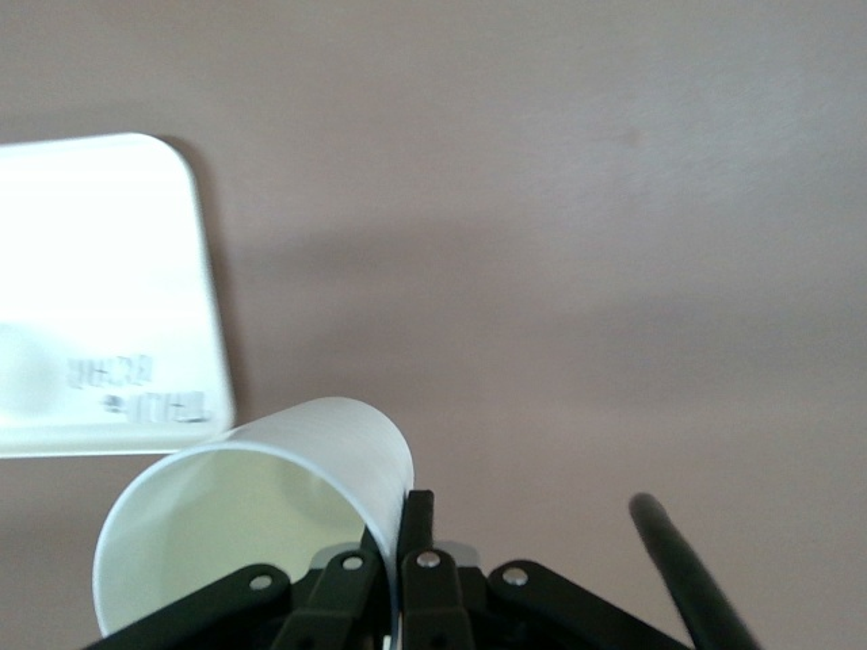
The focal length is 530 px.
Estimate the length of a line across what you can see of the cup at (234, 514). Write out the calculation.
Actual size ≈ 7.4 cm
Endpoints: (103, 525), (403, 501)
Size in the image = √((403 − 103)² + (525 − 501)²) = 301 px
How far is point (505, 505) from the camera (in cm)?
37.2
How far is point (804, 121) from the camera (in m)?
0.30
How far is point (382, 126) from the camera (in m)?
0.32
